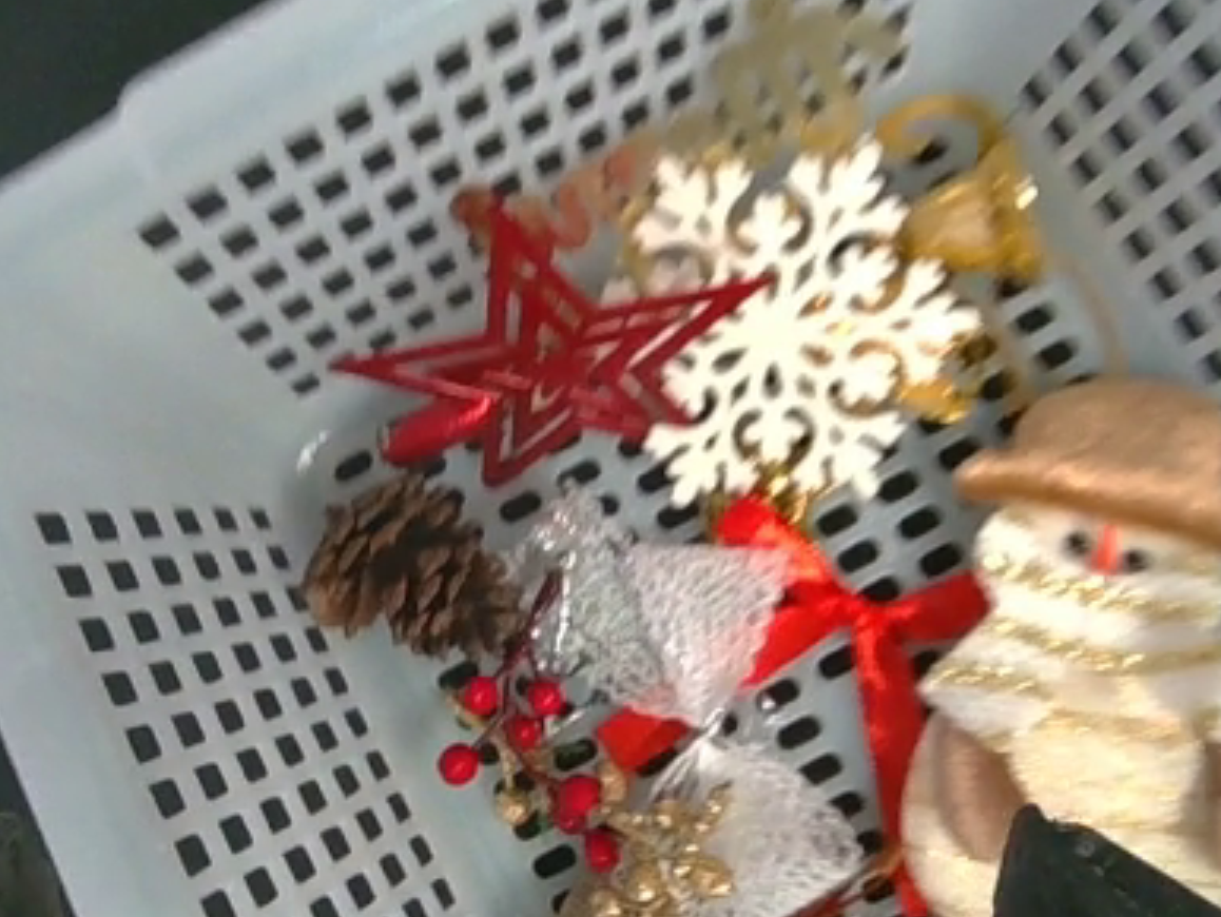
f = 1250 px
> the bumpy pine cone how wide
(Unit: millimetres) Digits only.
44
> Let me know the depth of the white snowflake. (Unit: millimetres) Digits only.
278
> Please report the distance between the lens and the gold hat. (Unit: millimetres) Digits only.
267
